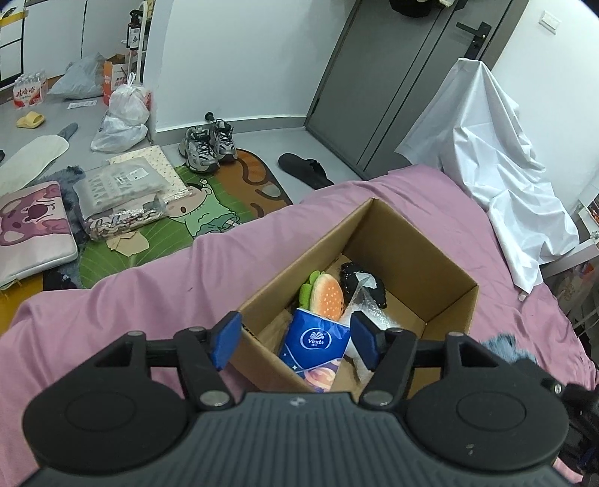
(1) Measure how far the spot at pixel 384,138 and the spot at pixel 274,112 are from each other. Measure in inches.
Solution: I'd say 23.0 in.
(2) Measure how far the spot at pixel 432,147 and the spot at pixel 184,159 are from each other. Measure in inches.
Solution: I'd say 35.9 in.
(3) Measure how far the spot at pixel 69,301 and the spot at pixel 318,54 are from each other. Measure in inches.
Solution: I'd say 57.6 in.
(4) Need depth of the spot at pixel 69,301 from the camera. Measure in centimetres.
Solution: Close to 18.6 cm.
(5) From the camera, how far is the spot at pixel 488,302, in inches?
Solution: I'd estimate 14.3 in.
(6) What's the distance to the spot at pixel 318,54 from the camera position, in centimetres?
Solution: Its depth is about 116.4 cm.
